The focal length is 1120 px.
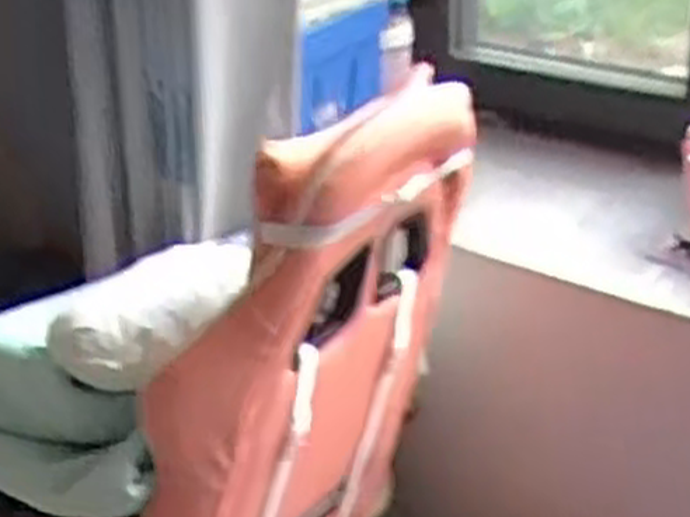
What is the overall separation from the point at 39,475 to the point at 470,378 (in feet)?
2.100

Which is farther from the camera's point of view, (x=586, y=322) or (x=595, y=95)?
(x=595, y=95)

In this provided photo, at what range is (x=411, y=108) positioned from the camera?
1.098 meters

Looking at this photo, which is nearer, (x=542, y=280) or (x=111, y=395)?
(x=111, y=395)

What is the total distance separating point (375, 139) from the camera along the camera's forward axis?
41.38 inches

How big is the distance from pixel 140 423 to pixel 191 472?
0.241 feet

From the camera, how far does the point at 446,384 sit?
151.3 cm

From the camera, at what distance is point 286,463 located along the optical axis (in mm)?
1211

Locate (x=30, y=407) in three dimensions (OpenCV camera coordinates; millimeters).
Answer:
(-314, 148, 1098)

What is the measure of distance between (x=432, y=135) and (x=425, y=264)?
0.751 feet

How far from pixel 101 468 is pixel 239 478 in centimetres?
14.5

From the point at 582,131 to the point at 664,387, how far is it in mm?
547

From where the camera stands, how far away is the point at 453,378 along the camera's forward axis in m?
1.512

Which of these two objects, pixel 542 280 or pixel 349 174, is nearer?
pixel 349 174

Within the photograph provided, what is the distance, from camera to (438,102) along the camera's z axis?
1.127 metres

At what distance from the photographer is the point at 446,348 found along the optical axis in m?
1.484

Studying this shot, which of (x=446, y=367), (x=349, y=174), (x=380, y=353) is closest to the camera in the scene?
(x=349, y=174)

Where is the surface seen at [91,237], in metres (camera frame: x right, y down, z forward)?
(-0.382, -0.032, 1.678)

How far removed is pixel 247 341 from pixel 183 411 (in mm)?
105

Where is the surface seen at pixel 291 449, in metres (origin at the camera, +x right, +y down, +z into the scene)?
(-0.059, 0.206, 1.202)

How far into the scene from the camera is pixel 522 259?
1.571 m

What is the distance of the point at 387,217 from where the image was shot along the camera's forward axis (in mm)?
1102

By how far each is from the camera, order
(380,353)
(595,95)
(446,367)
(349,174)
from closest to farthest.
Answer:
(349,174)
(380,353)
(446,367)
(595,95)
